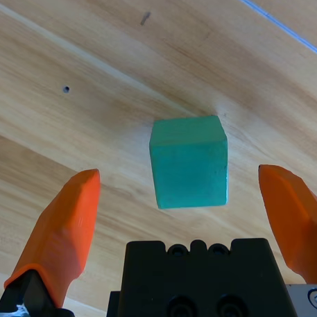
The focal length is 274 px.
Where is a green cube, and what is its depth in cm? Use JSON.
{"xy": [190, 162], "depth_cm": 14.3}
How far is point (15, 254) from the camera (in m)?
0.238
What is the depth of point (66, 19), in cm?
15.0
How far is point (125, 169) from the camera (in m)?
0.194
